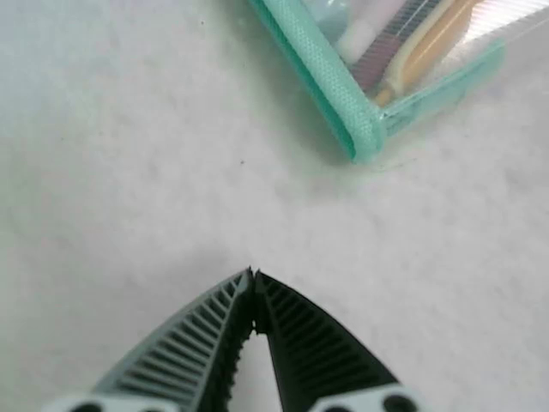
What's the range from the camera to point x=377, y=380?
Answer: Approx. 8.2 centimetres.
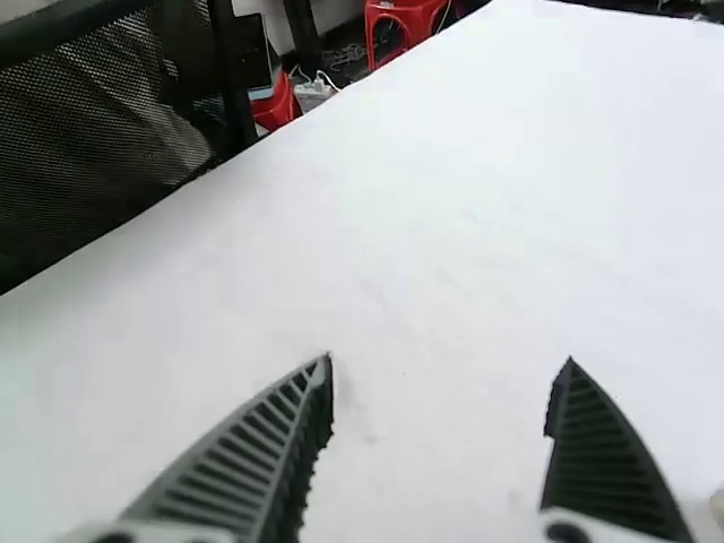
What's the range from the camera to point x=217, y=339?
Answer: Approx. 34.2 centimetres.
